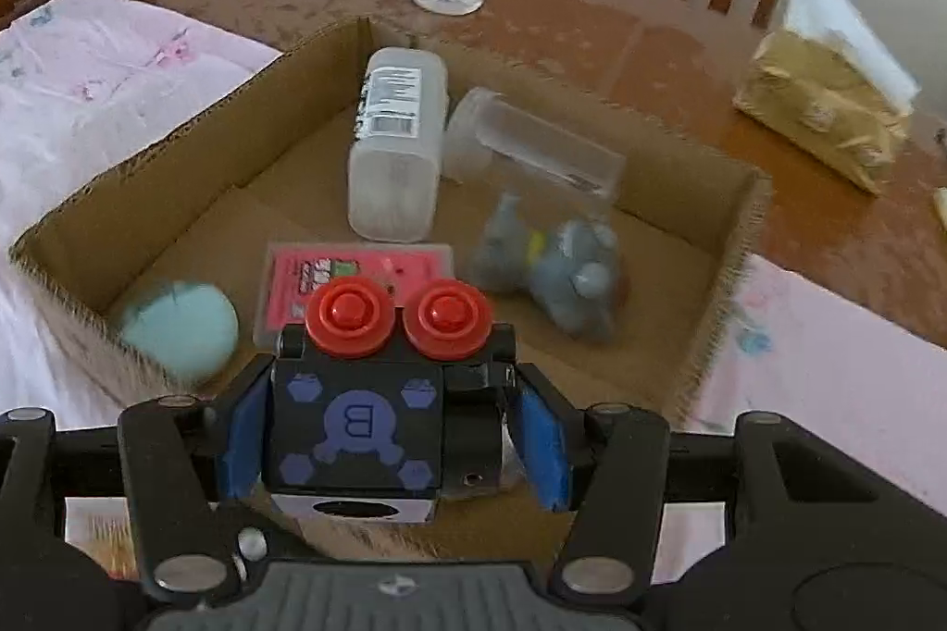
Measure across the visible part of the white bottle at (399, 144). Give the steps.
Real size ≈ 4.0 cm
Edges: (353, 140), (443, 149)
Size in pixels = √((443 − 353)² + (149 − 140)²) = 90 px
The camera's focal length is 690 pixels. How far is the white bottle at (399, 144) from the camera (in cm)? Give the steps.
Depth = focal length × real size ÷ size in pixels = 690 × 4.0 ÷ 90 = 30.7 cm
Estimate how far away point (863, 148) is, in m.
0.397
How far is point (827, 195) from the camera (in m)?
0.409
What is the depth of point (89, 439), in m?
0.090
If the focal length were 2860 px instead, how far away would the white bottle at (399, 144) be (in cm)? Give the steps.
Depth = focal length × real size ÷ size in pixels = 2860 × 4.0 ÷ 90 = 127.1 cm
